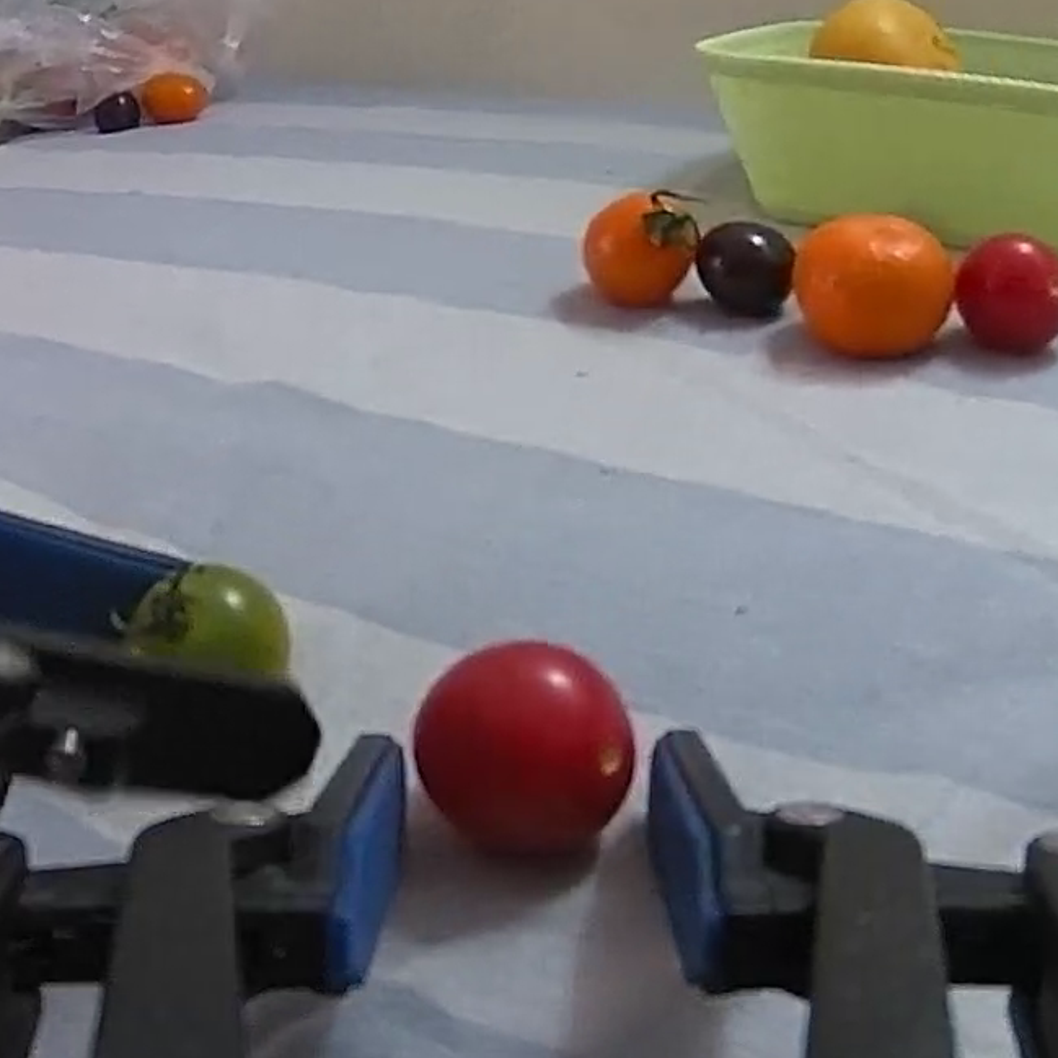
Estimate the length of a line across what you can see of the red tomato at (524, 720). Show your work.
True size ≈ 2.8 cm
Edge pixels: (524, 641), (524, 859)
Size in pixels = 859 − 641 = 218 px
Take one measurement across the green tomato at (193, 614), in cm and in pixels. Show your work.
True size ≈ 2.5 cm
Edge pixels: (135, 605), (290, 629)
Size in pixels = √((290 − 135)² + (629 − 605)²) = 157 px
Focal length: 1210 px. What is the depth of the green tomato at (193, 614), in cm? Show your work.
Distance = focal length × true size ÷ size in pixels = 1210 × 2.5 ÷ 157 = 19.3 cm
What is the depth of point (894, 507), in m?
0.224
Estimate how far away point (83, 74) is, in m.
0.586
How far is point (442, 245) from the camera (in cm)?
37.4
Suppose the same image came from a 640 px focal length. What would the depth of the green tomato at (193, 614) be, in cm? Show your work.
Distance = focal length × true size ÷ size in pixels = 640 × 2.5 ÷ 157 = 10.2 cm
